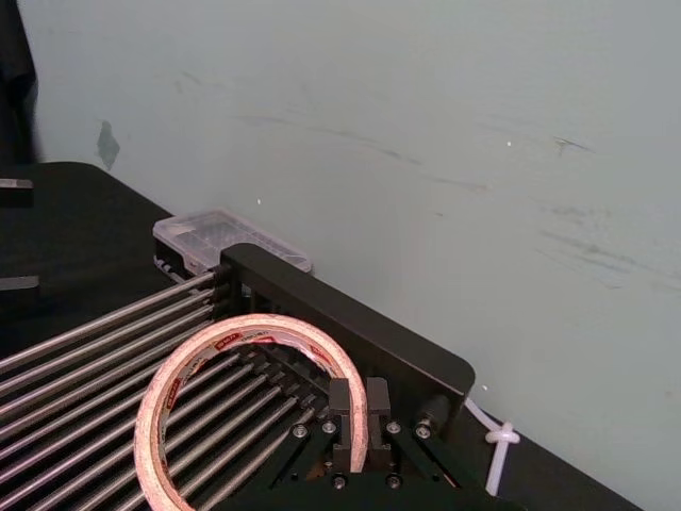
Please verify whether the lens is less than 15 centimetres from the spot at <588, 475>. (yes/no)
No.
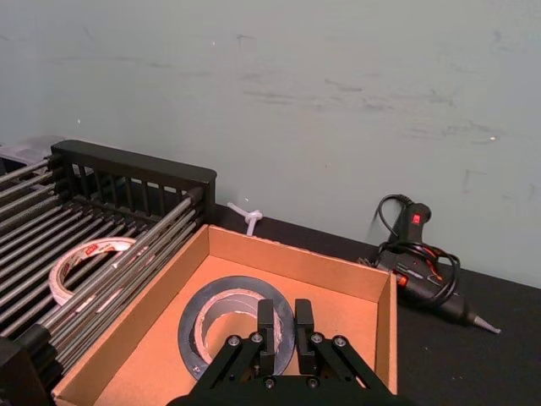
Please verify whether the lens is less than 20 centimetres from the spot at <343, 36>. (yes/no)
No.
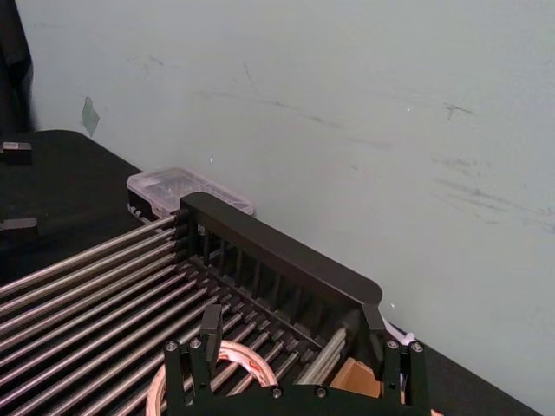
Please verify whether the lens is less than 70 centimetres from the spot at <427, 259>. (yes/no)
Yes.
